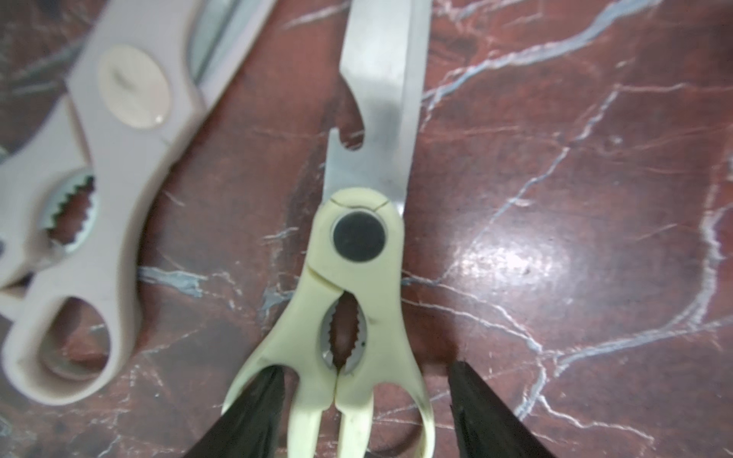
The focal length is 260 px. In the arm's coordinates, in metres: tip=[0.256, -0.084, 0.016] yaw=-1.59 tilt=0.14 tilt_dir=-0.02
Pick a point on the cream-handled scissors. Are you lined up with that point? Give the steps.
Cream-handled scissors: at (357, 234)
Where the gripper would land: (366, 372)
Error right in the picture ~ -0.002 m
Error up in the picture ~ 0.055 m
Picture right, in the arm's axes = (cos(yaw), sin(yaw)) = (cos(-1.59), sin(-1.59)) = (-0.019, -1.000)
Picture up, in the arm's axes = (-sin(yaw), cos(yaw)) = (1.000, -0.019)
Move = error right * picture right + error up * picture up = -0.002 * (-0.019, -1.000) + 0.055 * (1.000, -0.019) = (0.055, 0.001) m
Goal = tip + move = (0.256, -0.084) + (0.055, 0.001) = (0.311, -0.083) m
Length of the move = sqrt(0.055**2 + 0.001**2) = 0.055 m
Lined up (within 0.02 m)? 0.055 >= 0.02, so no
